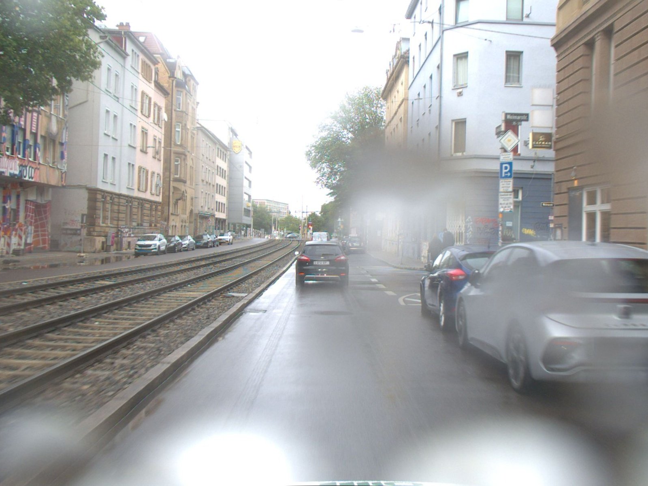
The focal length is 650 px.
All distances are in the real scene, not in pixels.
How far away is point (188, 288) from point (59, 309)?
6628mm

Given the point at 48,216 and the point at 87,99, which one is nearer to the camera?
the point at 48,216

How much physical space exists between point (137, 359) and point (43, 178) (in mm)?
36964

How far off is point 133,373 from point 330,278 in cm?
1394

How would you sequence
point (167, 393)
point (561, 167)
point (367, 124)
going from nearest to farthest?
point (167, 393) < point (561, 167) < point (367, 124)

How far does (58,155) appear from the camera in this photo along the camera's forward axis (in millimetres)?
43701

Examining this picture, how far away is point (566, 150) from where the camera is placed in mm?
16782

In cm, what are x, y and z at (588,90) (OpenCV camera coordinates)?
(642, -352, 1575)

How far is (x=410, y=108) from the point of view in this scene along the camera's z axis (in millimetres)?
47585

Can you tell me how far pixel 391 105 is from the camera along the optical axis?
6166 centimetres

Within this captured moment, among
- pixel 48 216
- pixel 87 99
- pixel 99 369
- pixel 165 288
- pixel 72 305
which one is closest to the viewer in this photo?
pixel 99 369

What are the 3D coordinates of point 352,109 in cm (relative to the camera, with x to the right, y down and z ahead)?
(349, -1525, 7822)

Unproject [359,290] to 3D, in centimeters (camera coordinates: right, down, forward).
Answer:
(114, 146, 2095)

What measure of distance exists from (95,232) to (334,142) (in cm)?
3241

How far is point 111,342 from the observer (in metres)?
9.86

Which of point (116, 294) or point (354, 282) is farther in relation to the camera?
point (354, 282)

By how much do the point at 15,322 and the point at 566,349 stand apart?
9318 millimetres

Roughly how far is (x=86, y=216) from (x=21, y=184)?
8124mm

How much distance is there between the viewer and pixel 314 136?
257 feet

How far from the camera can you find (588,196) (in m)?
15.7

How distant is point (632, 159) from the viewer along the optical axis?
13.2 meters

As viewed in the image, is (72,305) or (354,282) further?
(354,282)

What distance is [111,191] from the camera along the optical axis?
51.1 m
